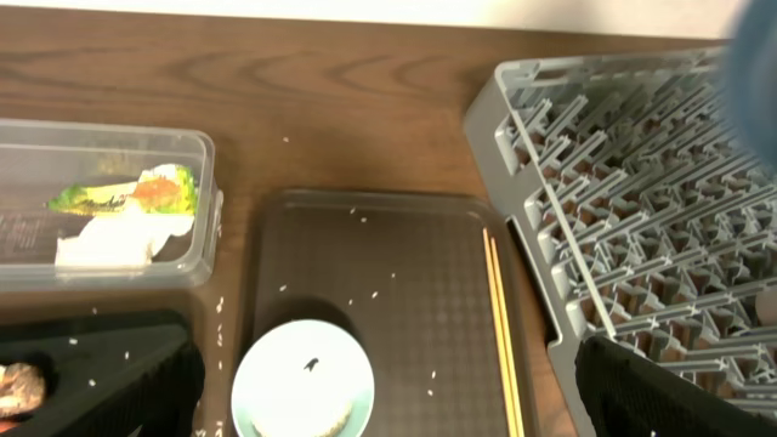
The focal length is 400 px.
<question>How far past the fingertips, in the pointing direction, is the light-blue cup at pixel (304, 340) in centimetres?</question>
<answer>21.6 cm</answer>
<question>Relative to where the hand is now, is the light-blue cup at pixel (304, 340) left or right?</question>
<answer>left</answer>
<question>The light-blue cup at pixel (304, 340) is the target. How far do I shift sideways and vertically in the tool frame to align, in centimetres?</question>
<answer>left 8.3 cm, down 19.8 cm</answer>
